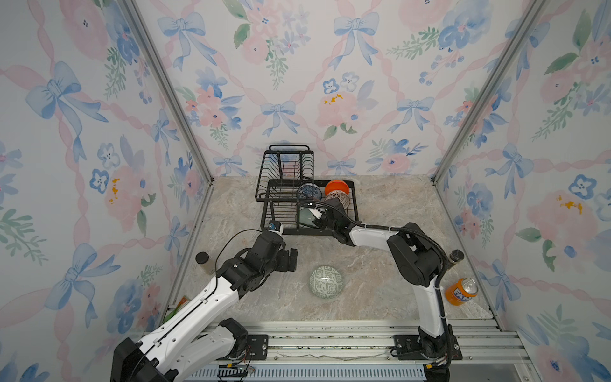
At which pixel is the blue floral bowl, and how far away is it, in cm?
(306, 189), 110.5 cm
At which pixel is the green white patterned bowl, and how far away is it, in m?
(326, 282), 0.879 m
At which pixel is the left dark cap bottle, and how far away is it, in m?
(201, 257), 0.843 m
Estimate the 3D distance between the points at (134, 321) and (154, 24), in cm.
93.1
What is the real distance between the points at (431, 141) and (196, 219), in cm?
115.7
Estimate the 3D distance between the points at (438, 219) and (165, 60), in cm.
125.5
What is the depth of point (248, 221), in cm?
106.9
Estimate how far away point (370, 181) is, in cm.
123.4
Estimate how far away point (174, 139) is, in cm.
96.8
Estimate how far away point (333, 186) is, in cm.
108.8
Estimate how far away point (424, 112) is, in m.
0.990
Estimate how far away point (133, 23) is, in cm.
71.8
